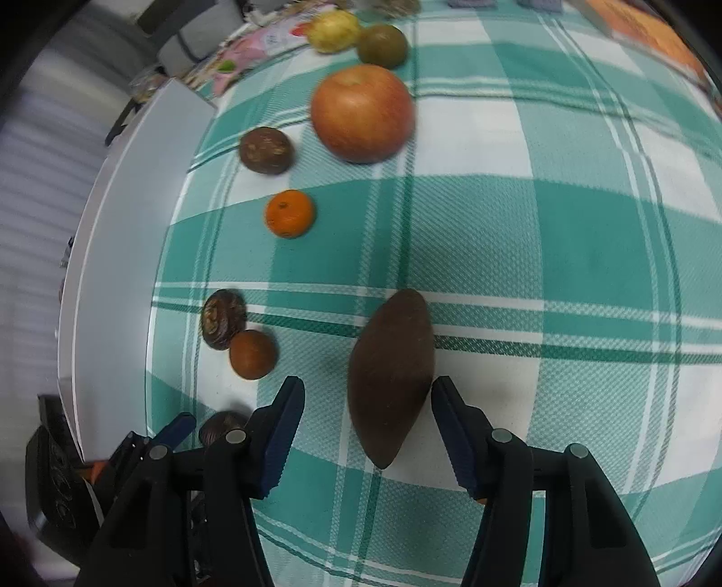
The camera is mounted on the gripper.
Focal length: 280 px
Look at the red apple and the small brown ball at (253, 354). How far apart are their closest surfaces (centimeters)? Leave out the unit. 11.6
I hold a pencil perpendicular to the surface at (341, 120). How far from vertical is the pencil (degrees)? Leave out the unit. 43
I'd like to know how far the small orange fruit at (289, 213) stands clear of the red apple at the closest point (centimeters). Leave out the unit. 3.3
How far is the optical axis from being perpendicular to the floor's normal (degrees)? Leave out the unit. 64
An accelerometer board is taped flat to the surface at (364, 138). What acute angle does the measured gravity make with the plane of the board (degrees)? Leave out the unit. 23
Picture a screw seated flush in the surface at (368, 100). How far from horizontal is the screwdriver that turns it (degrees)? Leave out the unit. 54
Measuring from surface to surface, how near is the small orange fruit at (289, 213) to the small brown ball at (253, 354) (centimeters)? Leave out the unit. 6.1
